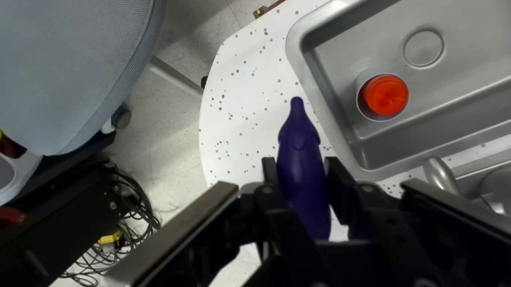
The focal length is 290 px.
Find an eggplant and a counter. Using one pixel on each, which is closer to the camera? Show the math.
Eggplant: pixel (300, 167), depth ≈ 14.9 cm
Counter: pixel (235, 135), depth ≈ 33.9 cm
Comparison: 14.9 < 33.9
Closer to the camera: eggplant
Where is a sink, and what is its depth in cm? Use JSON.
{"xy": [458, 72], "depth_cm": 32.9}
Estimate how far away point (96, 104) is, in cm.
46.8
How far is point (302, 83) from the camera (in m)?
0.297
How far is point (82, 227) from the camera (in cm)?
87.4
